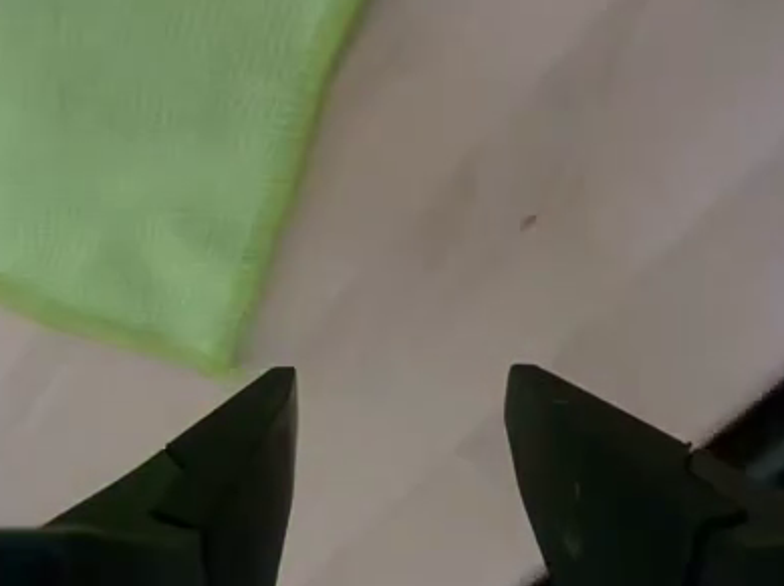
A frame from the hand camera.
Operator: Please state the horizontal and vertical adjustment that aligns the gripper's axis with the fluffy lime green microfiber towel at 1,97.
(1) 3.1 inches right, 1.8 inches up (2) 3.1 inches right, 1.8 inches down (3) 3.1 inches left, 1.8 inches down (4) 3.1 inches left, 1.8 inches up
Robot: (4)
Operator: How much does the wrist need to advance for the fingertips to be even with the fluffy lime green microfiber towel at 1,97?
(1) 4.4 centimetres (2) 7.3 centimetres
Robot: (1)
